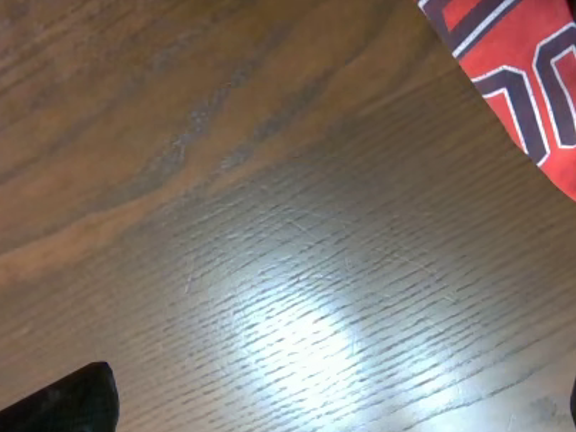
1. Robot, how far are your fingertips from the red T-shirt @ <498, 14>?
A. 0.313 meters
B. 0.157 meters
B
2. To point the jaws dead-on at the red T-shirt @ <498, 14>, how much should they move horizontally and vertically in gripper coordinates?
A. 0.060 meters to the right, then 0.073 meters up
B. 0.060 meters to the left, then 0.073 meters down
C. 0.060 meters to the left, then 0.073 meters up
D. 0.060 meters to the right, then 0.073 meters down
A
